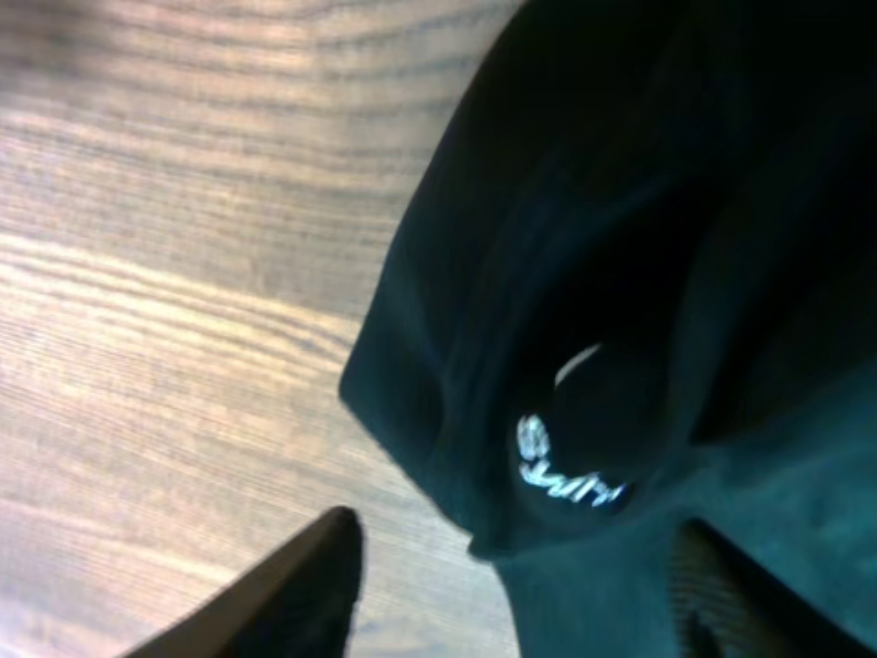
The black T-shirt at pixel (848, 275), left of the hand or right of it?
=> Right
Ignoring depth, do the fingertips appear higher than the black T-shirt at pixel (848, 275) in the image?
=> No
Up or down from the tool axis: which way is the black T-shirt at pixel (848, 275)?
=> Up
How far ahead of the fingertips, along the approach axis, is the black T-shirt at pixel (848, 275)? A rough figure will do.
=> 0.05 m
